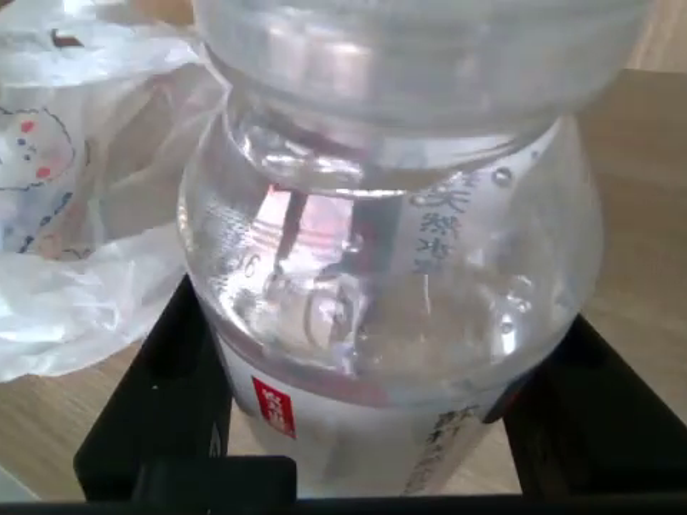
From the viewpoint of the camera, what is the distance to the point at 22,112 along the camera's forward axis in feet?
1.291

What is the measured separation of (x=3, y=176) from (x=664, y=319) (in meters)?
0.513

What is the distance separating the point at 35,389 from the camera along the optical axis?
0.314m

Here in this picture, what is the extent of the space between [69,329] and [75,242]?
20.3 centimetres

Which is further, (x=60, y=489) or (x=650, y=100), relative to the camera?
(x=650, y=100)

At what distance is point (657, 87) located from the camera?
373 mm

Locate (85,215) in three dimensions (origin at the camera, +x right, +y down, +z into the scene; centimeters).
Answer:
(-24.1, -3.9, 41.6)

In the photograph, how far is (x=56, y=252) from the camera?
39.3 centimetres

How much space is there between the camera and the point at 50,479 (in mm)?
284

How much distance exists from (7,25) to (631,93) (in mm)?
511

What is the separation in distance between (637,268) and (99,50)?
41.4cm

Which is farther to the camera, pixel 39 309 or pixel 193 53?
pixel 193 53

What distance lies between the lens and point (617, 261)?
311 mm

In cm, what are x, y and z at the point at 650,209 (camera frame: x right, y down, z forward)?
(20.6, -3.2, 32.6)

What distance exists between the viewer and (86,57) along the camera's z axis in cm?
35.0

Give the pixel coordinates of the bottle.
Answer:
(385,245)

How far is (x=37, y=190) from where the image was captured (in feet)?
1.334

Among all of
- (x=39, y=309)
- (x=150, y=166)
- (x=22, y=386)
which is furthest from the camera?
(x=150, y=166)
